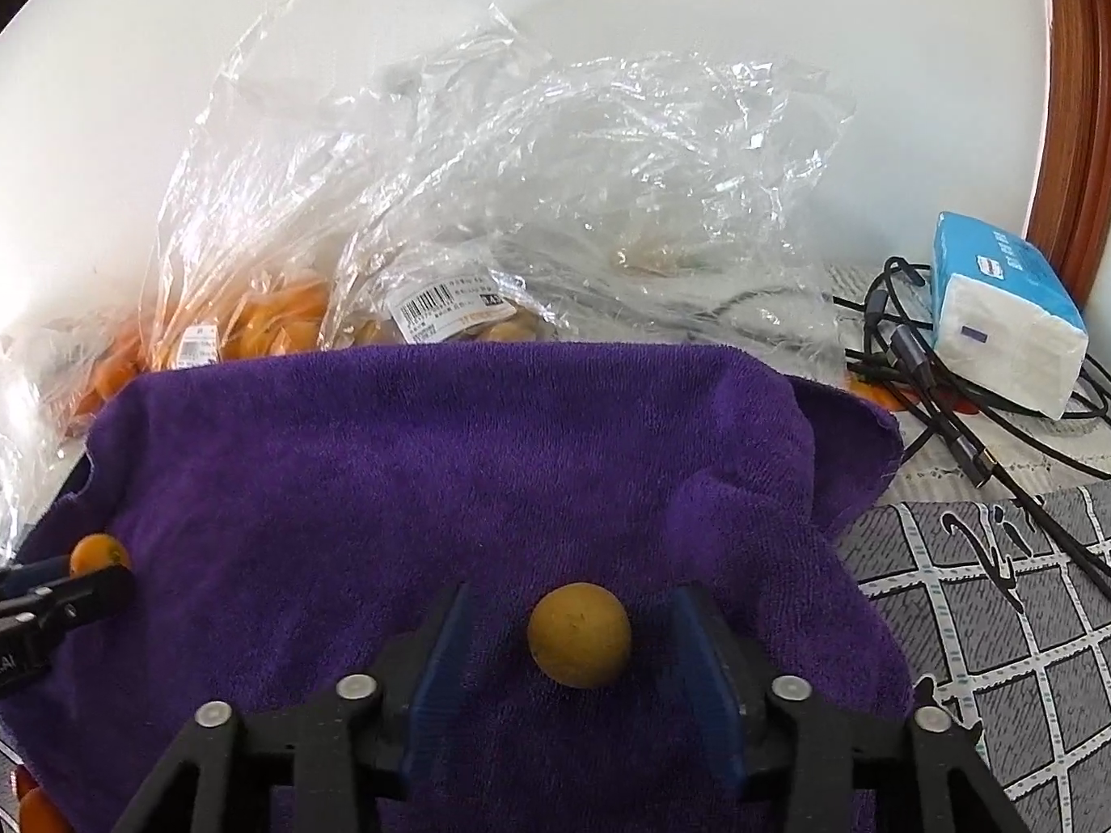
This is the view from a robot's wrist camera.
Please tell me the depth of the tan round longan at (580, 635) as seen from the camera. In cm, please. 11.3
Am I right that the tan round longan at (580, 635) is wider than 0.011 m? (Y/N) Y
